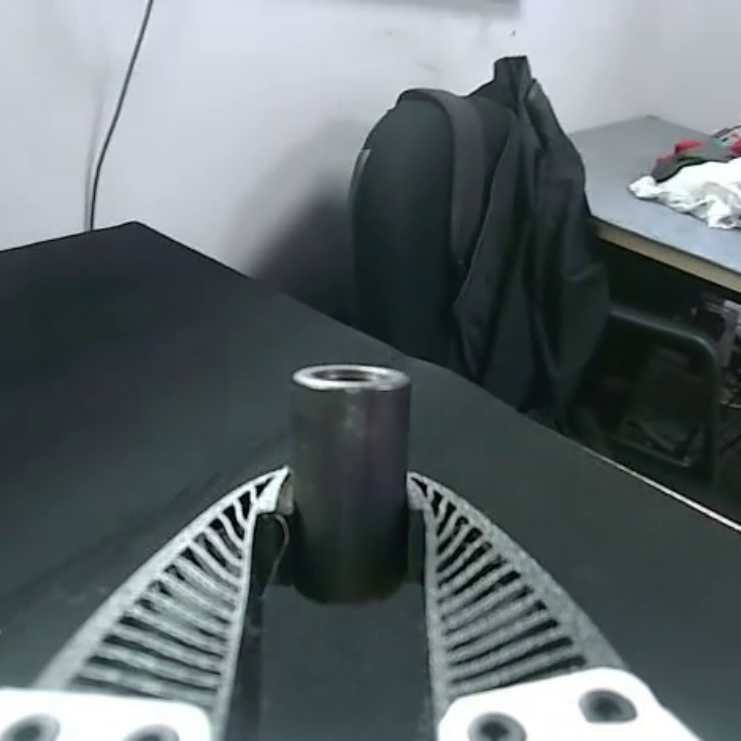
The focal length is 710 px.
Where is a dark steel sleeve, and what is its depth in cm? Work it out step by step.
Location: (348, 408)
Endpoints: (292, 483), (404, 485)
Span in pixels = √((404 − 292)² + (485 − 483)²) = 112 px
Physical span ≈ 1.9 cm
Depth = focal length × physical span ÷ span in pixels = 710 × 1.9 ÷ 112 = 12.0 cm
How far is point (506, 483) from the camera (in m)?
0.448
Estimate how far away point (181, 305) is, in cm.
55.0
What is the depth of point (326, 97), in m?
0.823
